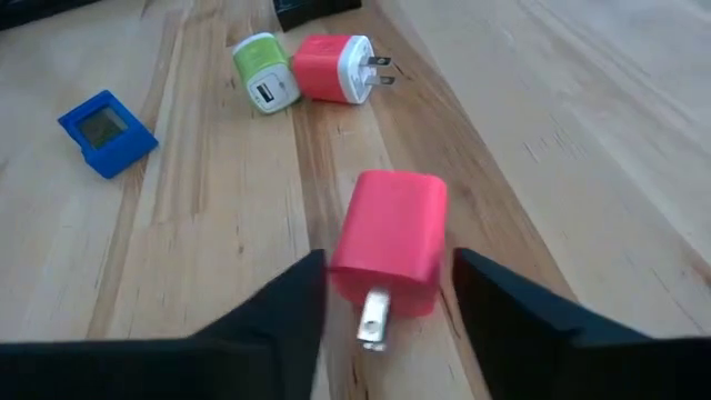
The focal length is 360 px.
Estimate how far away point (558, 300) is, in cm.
7.2
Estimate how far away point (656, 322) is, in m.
0.109
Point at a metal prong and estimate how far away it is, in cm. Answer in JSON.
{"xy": [373, 317], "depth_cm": 9.9}
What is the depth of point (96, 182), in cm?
20.1
